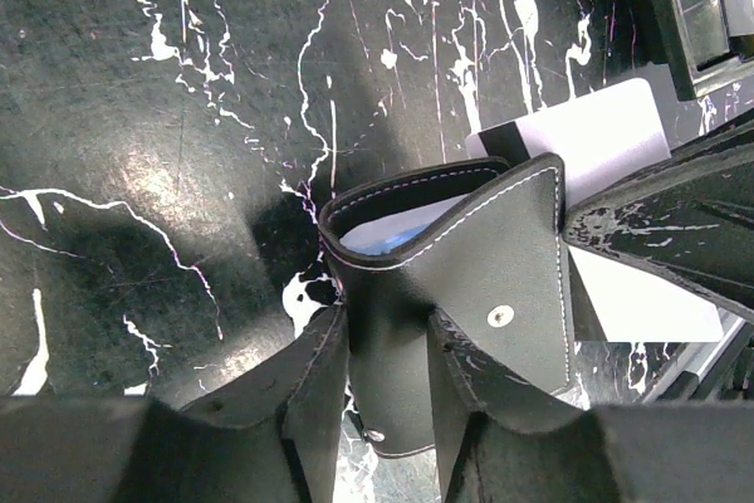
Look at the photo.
In which horizontal direction in the image should the gripper be moved to increase its clearance from the pale credit card at (605, 137)?
=> Left
Image-space vertical direction of the pale credit card at (605, 137) relative to the card holder at (491, 263): up or down?
=> Up
Should the robot shift its gripper right or left to make more space between the gripper and the card holder at (491, 263)?
=> Left
If the gripper moves 50 millimetres straight forward, do its fingertips overshoot the position level with the pale credit card at (605, 137)? Answer yes or no.
=> Yes
